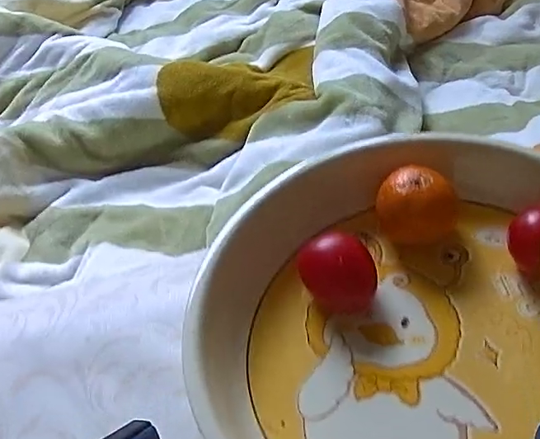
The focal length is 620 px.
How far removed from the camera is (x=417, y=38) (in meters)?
0.710

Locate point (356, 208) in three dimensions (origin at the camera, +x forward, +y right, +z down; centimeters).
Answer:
(27.5, 3.9, -0.5)

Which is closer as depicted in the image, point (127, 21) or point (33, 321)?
point (33, 321)

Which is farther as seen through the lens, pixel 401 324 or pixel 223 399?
pixel 401 324

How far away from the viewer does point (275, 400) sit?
0.221 m

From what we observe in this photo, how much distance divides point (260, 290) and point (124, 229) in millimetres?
327

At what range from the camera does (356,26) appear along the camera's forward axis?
2.146ft

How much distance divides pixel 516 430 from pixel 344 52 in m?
0.491

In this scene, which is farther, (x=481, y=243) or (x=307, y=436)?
(x=481, y=243)

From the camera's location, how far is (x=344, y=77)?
0.578 metres

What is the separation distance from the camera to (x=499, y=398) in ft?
0.687

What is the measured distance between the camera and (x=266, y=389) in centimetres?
22.4

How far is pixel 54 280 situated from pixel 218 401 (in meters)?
0.372

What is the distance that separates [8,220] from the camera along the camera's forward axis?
1.935ft

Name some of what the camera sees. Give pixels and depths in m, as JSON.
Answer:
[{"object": "small orange mandarin", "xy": [416, 204], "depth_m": 0.248}, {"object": "cream bowl", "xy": [214, 371], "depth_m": 0.212}, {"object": "rumpled green-striped blanket", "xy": [99, 91], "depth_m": 0.654}]

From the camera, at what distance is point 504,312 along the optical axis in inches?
9.23

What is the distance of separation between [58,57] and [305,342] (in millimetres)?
626

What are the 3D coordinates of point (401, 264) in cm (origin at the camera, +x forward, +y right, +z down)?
(25.8, 5.6, 1.9)
